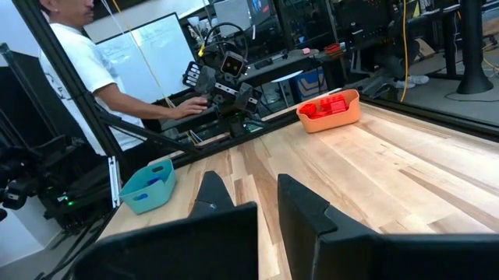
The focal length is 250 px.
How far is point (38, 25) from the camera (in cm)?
62.6
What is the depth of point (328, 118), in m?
0.619
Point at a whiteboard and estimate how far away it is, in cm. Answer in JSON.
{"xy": [160, 38], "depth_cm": 308.9}
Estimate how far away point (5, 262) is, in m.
2.542
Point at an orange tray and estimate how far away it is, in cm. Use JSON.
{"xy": [341, 119], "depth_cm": 61.5}
